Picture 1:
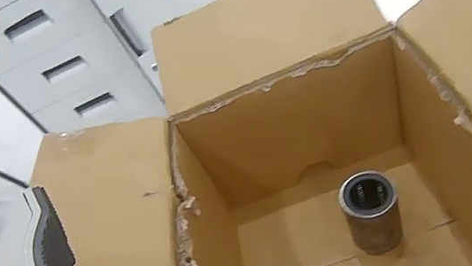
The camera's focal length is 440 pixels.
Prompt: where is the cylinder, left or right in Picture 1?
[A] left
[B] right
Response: B

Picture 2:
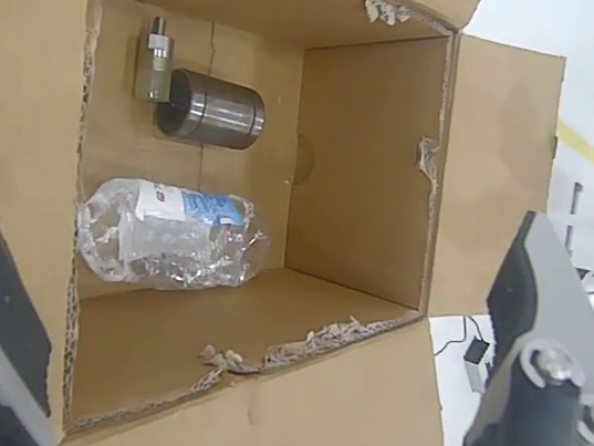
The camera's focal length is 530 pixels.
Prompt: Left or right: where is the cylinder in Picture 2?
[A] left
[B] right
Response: A

